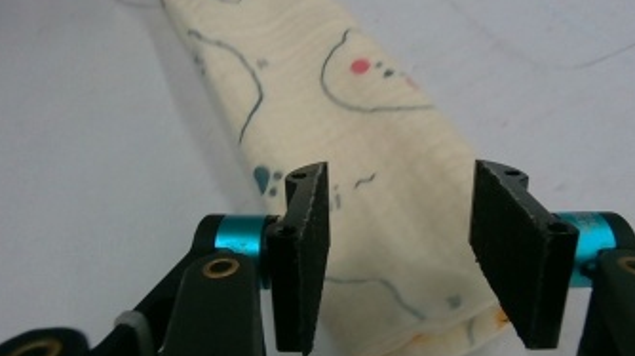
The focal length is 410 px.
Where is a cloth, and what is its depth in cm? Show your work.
Pixel: (322, 99)
Edges: (255, 177), (421, 91)
Apparent size = √((421 − 255)² + (177 − 91)²) = 187 px
Physical size ≈ 6.5 cm
Depth = focal length × physical size ÷ apparent size = 410 × 6.5 ÷ 187 = 14.3 cm
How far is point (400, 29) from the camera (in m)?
0.208
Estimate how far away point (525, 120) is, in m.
0.169
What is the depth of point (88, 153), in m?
0.179
